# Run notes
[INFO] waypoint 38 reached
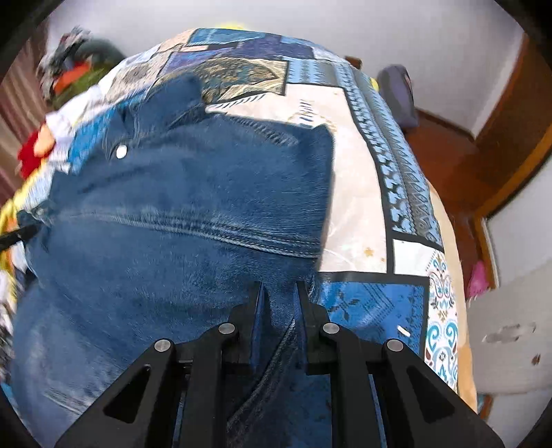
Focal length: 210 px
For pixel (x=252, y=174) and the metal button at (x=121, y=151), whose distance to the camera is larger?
The metal button at (x=121, y=151), it's more distant.
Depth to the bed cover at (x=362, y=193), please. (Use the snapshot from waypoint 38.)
Maybe 15.8 centimeters.
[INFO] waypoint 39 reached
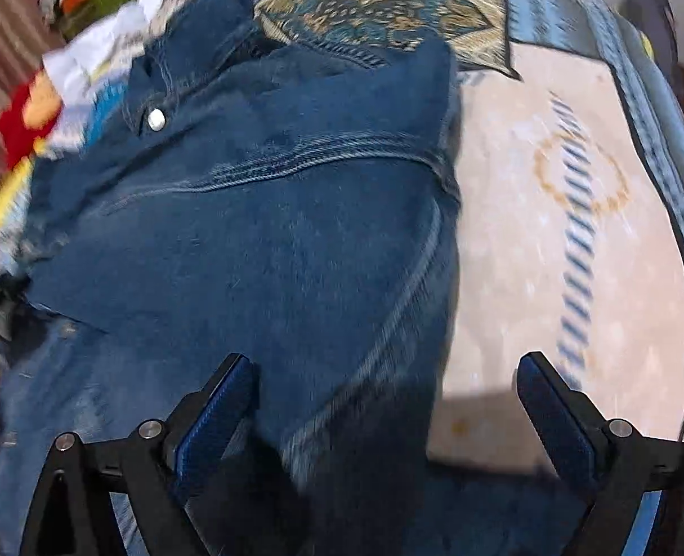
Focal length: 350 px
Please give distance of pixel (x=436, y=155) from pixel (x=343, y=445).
That's roughly 12.3 centimeters.
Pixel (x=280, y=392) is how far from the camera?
11.6 centimeters.
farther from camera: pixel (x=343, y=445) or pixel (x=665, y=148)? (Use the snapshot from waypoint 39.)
Pixel (x=665, y=148) is the farther one.
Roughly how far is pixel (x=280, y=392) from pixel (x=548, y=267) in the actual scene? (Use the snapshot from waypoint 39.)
I get 12.3 centimeters.
